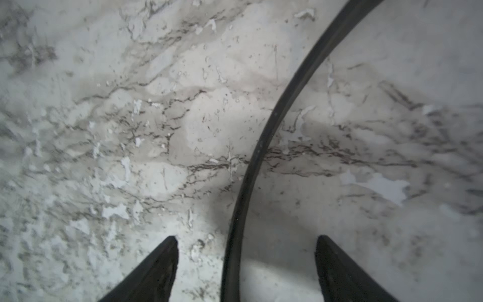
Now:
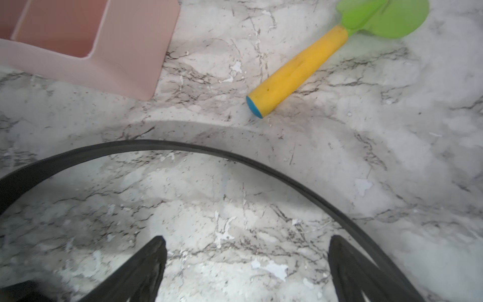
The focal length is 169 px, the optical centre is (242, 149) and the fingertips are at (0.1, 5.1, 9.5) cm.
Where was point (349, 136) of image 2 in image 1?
out of view
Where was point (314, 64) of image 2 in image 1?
out of view
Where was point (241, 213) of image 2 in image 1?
[323, 101]
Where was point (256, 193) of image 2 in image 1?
[351, 65]
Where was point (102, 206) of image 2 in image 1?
[127, 103]
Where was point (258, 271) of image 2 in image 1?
[352, 189]
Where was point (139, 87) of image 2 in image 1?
out of view
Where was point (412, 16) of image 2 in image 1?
out of view
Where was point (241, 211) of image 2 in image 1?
[324, 97]
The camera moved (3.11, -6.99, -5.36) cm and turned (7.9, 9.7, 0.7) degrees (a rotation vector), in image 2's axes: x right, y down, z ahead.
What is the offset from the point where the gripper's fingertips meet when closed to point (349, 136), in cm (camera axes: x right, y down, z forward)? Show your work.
Same point in image 1: out of view, so can't triangulate
Depth by eye ≈ 16.4 cm
Right of the camera = (x − centre x) × depth ÷ focal length = (349 − 242) × 16.4 ÷ 169 = 10.4 cm
Down from the camera = (y − centre y) × depth ÷ focal length = (136 − 149) × 16.4 ÷ 169 = -1.3 cm
From the fingertips = (right, down, depth) − fingertips = (10.4, -1.3, 16.4) − (0.1, 5.1, 9.5) = (10.3, -6.4, 6.9) cm
Would closing now pinch that exact spot? no
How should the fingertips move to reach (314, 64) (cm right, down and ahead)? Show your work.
Same point in image 1: out of view, so can't triangulate
Depth by eye ≈ 15.2 cm
Right of the camera ≈ 6.4 cm
Down from the camera ≈ -7.2 cm
From the fingertips = (right, down, depth) − fingertips = (6.4, -7.2, 15.2) − (0.1, 5.1, 9.5) = (6.3, -12.3, 5.7) cm
Would closing now pinch that exact spot? no
